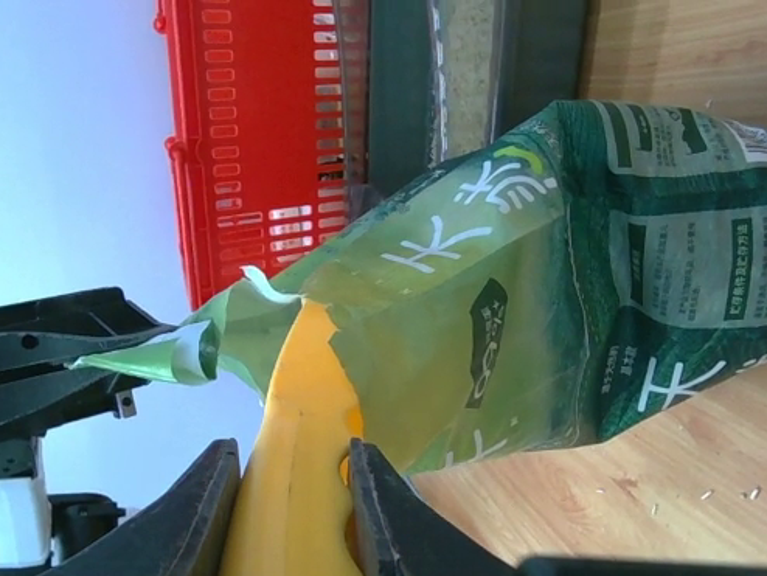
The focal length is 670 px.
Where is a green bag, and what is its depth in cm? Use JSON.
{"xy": [638, 252], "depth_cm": 23.6}
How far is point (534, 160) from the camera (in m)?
0.23
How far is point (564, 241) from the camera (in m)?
0.22
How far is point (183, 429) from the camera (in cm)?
106.2
